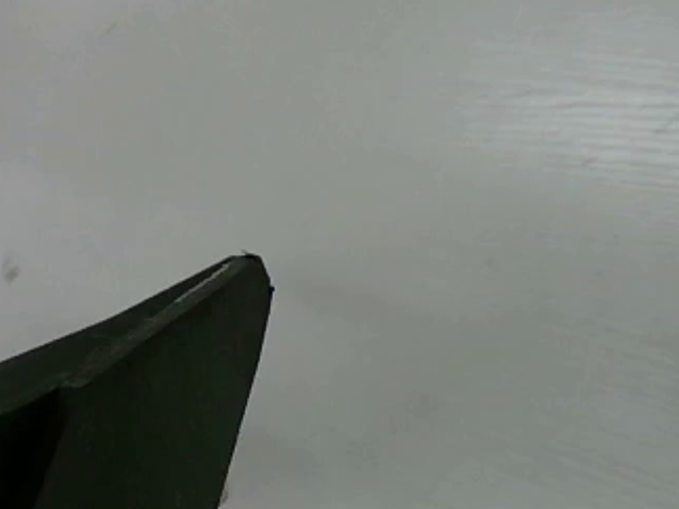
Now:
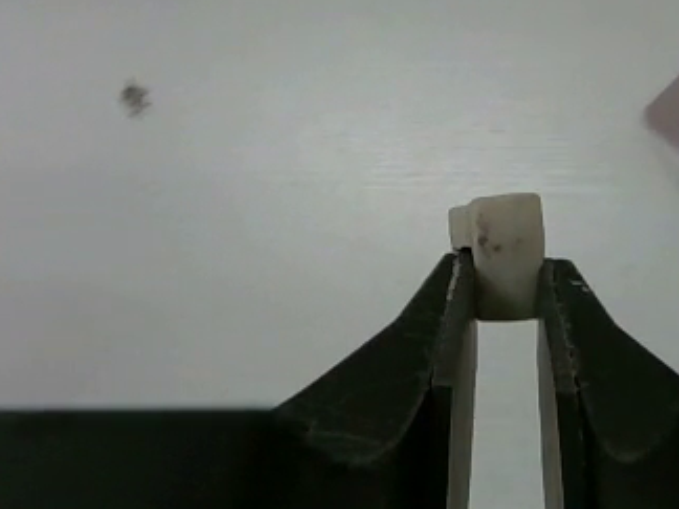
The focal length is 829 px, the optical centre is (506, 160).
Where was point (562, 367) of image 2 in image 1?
on the gripper
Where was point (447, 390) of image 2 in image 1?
on the gripper
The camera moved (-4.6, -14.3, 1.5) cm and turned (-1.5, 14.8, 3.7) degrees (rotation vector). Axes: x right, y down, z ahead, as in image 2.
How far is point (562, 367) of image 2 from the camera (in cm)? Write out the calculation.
Match in image 1: it moves with the camera, so can't triangulate
Depth ≈ 9.3 cm
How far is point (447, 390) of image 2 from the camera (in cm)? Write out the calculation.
Match in image 1: it moves with the camera, so can't triangulate
Depth ≈ 8.7 cm
